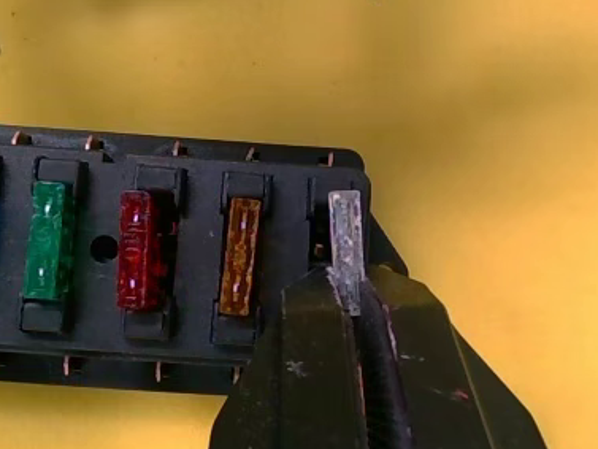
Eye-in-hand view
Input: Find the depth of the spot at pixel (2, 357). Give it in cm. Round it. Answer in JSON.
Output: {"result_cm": 12}
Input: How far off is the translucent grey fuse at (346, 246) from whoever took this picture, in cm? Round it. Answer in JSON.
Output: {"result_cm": 10}
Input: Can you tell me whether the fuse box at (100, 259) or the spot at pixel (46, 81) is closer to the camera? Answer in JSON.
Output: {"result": "fuse box at (100, 259)"}
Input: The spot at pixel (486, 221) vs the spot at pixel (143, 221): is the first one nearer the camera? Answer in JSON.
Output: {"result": false}
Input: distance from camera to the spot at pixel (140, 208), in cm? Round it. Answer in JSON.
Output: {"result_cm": 10}
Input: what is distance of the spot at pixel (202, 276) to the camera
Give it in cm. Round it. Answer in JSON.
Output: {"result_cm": 11}
